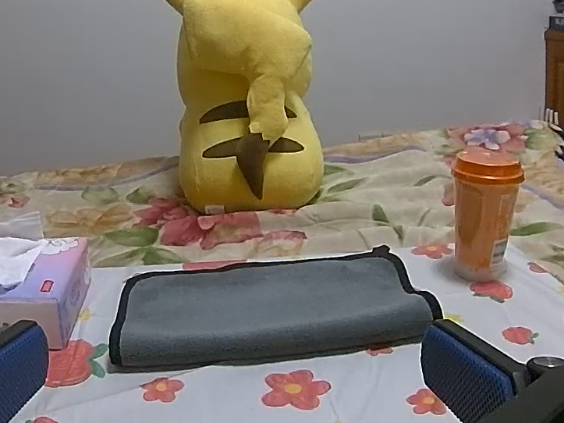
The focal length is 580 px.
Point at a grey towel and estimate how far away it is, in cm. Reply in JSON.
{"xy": [270, 311], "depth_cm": 54.3}
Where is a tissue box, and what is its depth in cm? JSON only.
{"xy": [48, 297], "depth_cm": 50.0}
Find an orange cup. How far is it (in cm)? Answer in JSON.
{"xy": [487, 177], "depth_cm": 56.8}
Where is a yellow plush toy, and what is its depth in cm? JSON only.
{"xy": [253, 153], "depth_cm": 85.5}
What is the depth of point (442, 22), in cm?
188.7
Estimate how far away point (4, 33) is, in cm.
175.5
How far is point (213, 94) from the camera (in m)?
0.91
